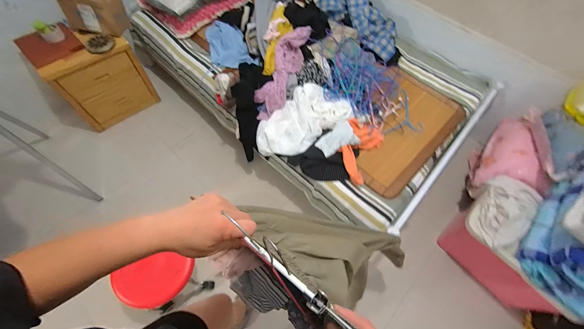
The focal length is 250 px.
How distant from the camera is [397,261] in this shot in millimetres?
1027

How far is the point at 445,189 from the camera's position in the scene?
171.2cm

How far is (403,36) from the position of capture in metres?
1.870

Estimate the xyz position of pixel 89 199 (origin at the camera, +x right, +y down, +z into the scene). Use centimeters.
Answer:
(-142.6, 24.7, 174.9)

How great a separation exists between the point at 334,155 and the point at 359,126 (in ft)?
0.745

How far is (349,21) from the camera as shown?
1633mm

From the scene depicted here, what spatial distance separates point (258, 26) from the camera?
1.385 meters

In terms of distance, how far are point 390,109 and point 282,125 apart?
625mm

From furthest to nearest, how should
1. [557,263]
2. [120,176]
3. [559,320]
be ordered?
[120,176], [559,320], [557,263]

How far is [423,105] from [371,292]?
1120 millimetres

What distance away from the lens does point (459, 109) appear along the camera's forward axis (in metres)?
1.486

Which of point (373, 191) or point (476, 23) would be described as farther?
point (476, 23)

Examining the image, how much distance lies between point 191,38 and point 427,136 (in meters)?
1.502

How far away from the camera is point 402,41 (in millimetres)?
1890

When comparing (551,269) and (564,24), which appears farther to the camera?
(564,24)

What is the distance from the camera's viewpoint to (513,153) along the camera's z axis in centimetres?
145.7

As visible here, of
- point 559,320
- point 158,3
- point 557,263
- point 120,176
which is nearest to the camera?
point 557,263

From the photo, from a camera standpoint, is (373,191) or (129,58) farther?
(129,58)

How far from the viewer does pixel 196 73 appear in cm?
148.6

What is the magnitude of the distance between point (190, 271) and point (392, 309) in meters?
1.067

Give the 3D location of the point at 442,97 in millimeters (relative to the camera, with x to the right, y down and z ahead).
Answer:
(927, -413, 1527)

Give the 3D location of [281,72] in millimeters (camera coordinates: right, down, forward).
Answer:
(-53, -467, 1263)

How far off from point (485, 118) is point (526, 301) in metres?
1.109
